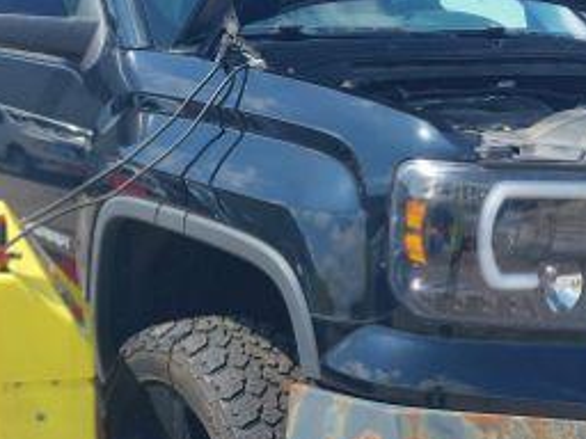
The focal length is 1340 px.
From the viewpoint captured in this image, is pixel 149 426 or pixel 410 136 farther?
pixel 149 426

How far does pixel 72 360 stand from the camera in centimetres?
299

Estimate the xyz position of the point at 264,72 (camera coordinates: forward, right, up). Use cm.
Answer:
(300, -6, 33)

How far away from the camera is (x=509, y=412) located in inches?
96.8

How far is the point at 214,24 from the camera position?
11.0 ft

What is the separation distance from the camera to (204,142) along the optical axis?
3057 mm

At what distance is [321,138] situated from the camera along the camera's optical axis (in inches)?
107

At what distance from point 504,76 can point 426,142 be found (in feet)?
3.07

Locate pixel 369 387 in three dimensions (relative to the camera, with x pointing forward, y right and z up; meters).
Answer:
(2.52, 0.14, -0.32)

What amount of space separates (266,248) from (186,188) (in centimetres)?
37

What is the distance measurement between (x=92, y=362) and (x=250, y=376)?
0.40 meters

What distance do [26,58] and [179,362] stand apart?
1.40 m

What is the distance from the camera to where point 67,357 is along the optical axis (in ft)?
9.79

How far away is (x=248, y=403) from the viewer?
2.83m

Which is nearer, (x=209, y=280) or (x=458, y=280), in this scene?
(x=458, y=280)

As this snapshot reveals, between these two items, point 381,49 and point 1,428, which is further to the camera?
point 381,49

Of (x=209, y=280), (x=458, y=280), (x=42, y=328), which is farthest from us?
(x=209, y=280)

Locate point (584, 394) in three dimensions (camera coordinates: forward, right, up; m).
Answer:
(2.48, 0.53, -0.32)

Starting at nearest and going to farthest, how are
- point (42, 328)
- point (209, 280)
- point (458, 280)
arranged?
point (458, 280) → point (42, 328) → point (209, 280)

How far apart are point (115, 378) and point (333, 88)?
0.96 meters

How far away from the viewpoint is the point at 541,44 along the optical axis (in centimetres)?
398

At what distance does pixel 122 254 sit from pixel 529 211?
1.31 m

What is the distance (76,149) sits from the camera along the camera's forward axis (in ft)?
11.9
